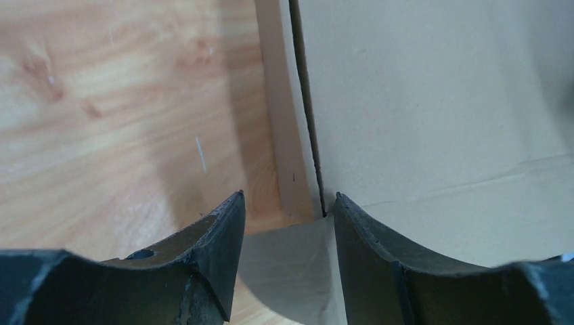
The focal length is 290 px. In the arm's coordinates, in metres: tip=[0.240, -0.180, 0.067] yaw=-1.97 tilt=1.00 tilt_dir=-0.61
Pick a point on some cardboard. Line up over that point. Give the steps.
Cardboard: at (435, 79)
Going straight down, the gripper lands at: (263, 195)
Gap right in the image ≈ 0.089 m
Gap up in the image ≈ 0.072 m
Image right, in the arm's axes = (cos(yaw), sin(yaw)) = (cos(-1.97), sin(-1.97)) = (-0.389, -0.921)
Image up, in the arm's axes = (-sin(yaw), cos(yaw)) = (0.921, -0.389)
Move = gap right · image right + gap up · image up = 0.089 · (-0.389, -0.921) + 0.072 · (0.921, -0.389) = (0.032, -0.110) m
Target = tip + move = (0.240, -0.180) + (0.032, -0.110) = (0.272, -0.290) m
Distance to move = √(0.032² + (-0.110)²) = 0.115 m
Lined up already (within 0.02 m)? 0.115 ≥ 0.02, so no
